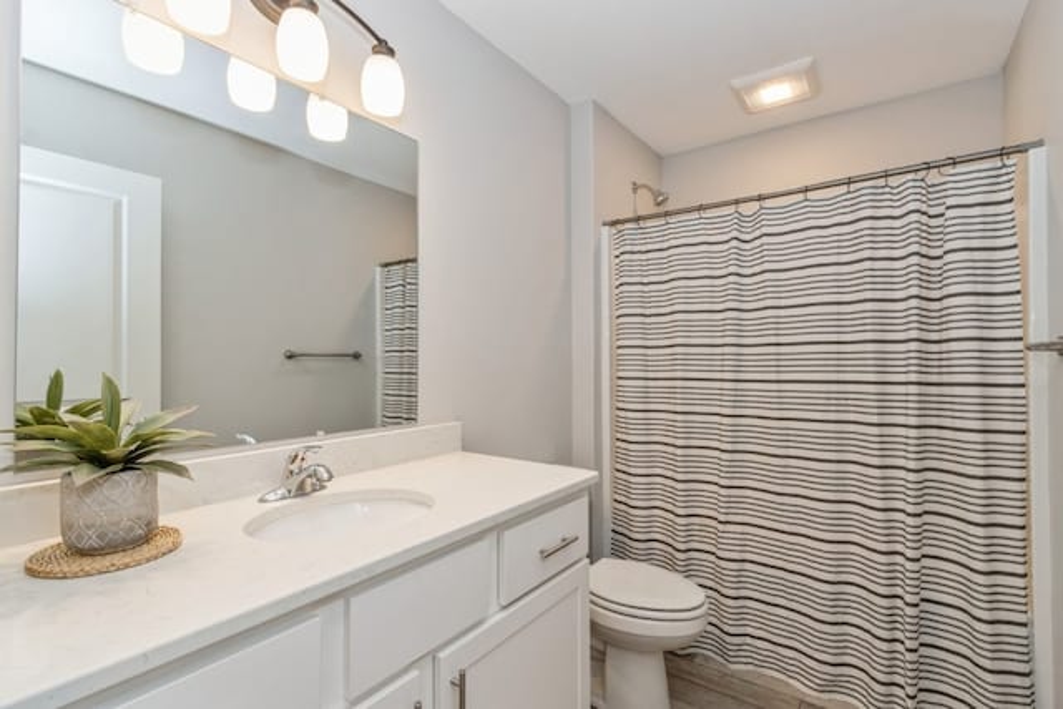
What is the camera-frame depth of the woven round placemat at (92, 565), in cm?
75.6
